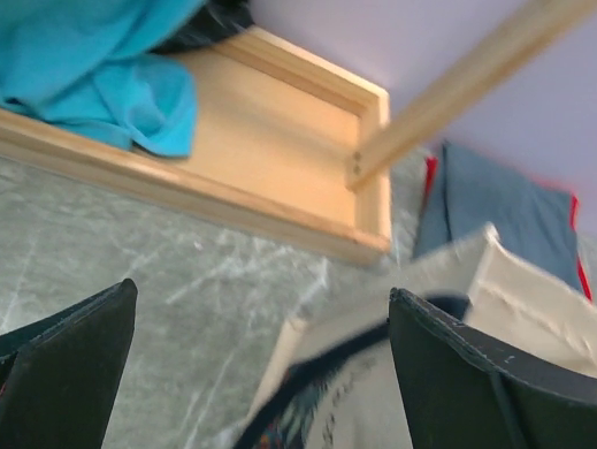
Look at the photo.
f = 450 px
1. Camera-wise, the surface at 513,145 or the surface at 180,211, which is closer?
The surface at 180,211
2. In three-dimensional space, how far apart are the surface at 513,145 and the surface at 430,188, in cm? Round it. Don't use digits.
Fifteen centimetres
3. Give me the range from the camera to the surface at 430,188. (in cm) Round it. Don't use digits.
Sixty-three centimetres
